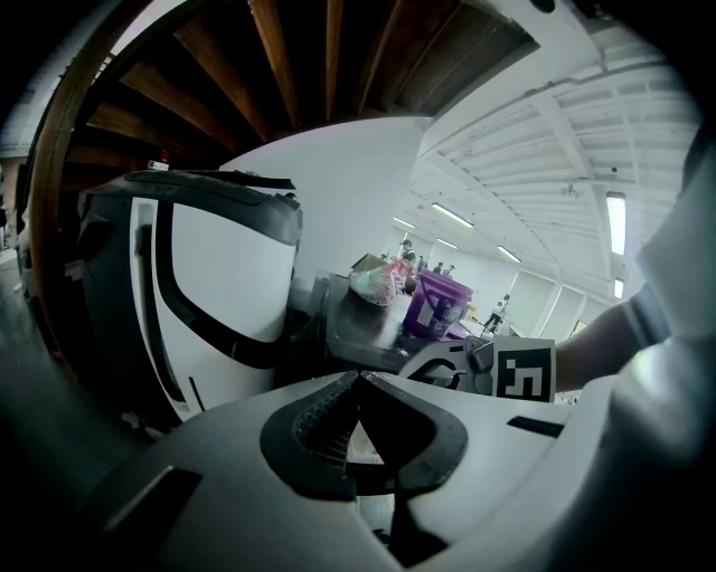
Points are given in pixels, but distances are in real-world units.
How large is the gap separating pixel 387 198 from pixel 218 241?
1557 mm

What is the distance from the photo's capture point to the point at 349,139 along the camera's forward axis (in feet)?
3.997

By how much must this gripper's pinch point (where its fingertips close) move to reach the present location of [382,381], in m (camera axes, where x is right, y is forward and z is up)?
(0.007, -0.018, -0.002)

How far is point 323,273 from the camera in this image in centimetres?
139.5

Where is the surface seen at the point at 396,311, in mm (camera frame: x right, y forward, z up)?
(139, 567, -79)

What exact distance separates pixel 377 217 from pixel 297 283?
3.335ft

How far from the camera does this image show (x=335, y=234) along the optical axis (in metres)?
1.520

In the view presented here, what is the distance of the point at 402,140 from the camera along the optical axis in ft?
4.252

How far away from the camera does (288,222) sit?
394mm

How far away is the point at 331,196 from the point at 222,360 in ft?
4.785

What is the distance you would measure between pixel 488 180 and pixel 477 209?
3.701 feet

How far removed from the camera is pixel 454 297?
1.305 ft

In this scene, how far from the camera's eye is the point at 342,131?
117.8 cm

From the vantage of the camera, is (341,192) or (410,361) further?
(341,192)

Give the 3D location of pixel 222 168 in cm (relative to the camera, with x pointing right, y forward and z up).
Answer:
(-122.5, 110.6, 110.4)

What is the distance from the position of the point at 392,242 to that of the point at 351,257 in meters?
3.688

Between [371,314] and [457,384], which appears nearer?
[457,384]

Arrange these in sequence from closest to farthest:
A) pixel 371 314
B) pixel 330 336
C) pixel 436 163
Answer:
pixel 330 336, pixel 371 314, pixel 436 163

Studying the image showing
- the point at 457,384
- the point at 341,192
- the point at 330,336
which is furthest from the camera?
the point at 341,192

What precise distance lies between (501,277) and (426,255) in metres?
2.446

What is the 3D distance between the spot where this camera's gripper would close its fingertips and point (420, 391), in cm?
4.1

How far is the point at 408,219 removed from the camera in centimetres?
479.9

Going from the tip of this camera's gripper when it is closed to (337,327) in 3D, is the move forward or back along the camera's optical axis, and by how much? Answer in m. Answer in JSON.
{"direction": "forward", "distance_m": 0.229}

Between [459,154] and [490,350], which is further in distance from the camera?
[459,154]

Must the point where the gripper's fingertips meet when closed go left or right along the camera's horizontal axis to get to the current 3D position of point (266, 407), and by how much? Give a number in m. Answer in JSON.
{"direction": "left", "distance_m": 0.049}

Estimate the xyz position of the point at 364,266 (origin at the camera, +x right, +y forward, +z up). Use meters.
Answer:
(0.054, 1.140, 0.149)

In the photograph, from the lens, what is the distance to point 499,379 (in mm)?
125
